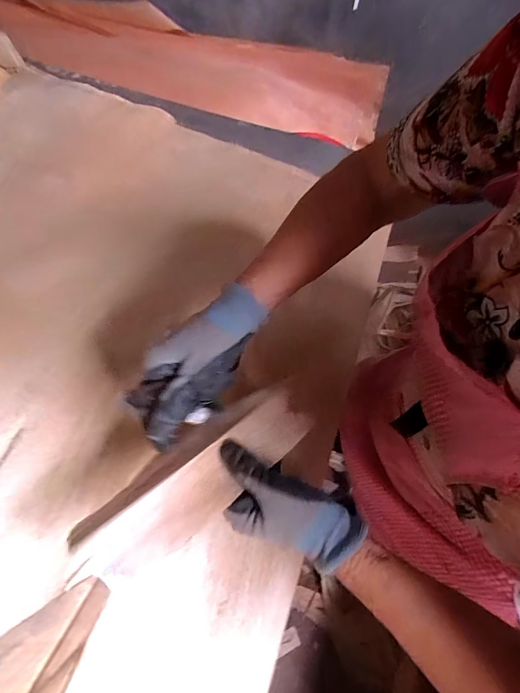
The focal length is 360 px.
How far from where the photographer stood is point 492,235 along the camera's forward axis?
9.54 inches

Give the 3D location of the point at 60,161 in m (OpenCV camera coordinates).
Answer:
(-0.363, -0.337, 0.655)

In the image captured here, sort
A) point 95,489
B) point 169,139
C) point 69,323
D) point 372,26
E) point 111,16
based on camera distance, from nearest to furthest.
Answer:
point 95,489 < point 69,323 < point 169,139 < point 372,26 < point 111,16

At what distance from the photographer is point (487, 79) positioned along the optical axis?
0.778ft

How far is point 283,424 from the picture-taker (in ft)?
1.23

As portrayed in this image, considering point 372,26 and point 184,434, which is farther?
point 372,26

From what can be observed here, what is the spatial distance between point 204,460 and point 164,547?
74mm

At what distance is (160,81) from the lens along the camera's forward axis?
1.23m

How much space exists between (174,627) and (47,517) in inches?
6.50

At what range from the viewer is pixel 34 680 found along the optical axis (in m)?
0.30

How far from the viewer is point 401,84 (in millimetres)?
1143

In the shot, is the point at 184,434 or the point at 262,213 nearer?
the point at 184,434

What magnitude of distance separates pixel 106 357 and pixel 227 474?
0.793 feet

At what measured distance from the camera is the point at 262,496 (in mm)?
296

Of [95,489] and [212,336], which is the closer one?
[212,336]

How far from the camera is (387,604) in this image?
266 mm

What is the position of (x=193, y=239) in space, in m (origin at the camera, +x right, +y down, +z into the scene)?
(-0.112, -0.179, 0.605)

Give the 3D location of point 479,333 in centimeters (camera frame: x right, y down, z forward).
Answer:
(15.7, -0.9, 25.8)

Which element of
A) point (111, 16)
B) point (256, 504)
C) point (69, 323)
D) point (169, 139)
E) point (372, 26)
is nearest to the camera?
point (256, 504)

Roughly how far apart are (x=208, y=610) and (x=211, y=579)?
0.03 meters

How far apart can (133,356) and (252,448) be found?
213mm

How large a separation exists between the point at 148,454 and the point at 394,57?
133.0cm

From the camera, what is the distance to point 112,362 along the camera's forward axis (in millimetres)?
460
